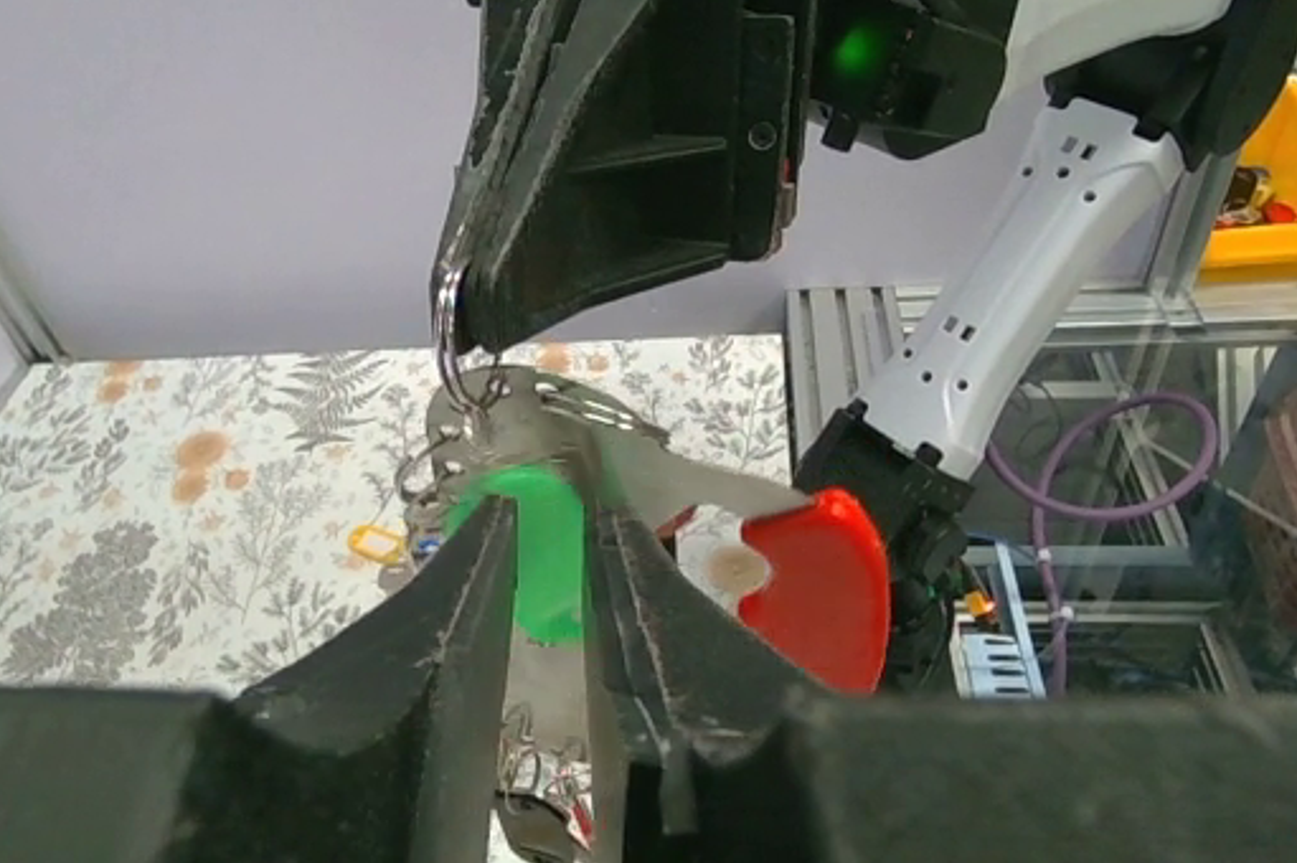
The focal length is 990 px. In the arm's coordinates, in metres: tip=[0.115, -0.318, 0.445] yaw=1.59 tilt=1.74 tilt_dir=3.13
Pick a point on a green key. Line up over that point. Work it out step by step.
Green key: at (546, 503)
Going straight down, the gripper lands at: (542, 523)
Offset right in the picture ~ 0.000 m
Offset up in the picture ~ 0.003 m
Picture right, in the arm's axes = (cos(yaw), sin(yaw)) = (cos(1.59), sin(1.59)) = (-0.019, 1.000)
Picture up, in the arm's axes = (-sin(yaw), cos(yaw)) = (-1.000, -0.019)
Move = offset right * picture right + offset up * picture up = 0.000 * (-0.019, 1.000) + 0.003 * (-1.000, -0.019) = (-0.003, 0.000) m
Target = tip + move = (0.115, -0.318) + (-0.003, 0.000) = (0.112, -0.318) m
Distance to move = sqrt((-0.003)**2 + 0.000**2) = 0.003 m
Lined up before the move (within 0.02 m)? 0.003 < 0.02, so yes
